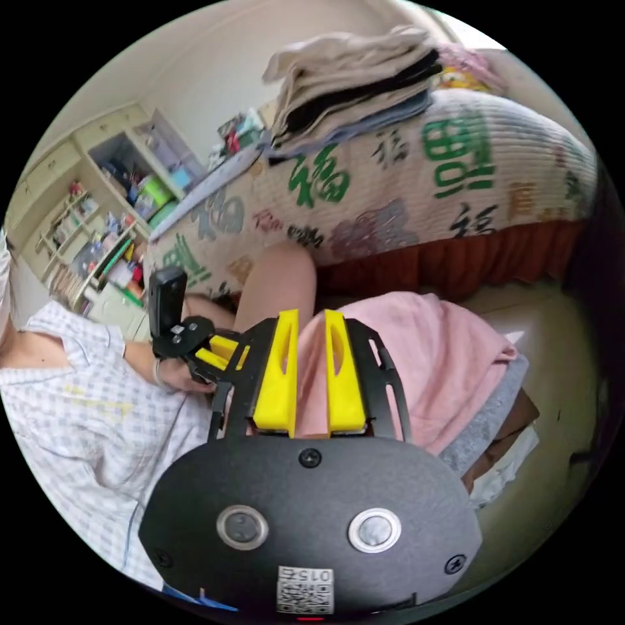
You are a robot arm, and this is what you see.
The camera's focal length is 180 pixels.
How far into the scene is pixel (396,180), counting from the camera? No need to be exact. approximately 27cm
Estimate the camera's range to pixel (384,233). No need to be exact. approximately 39cm
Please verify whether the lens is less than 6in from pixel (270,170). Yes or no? no
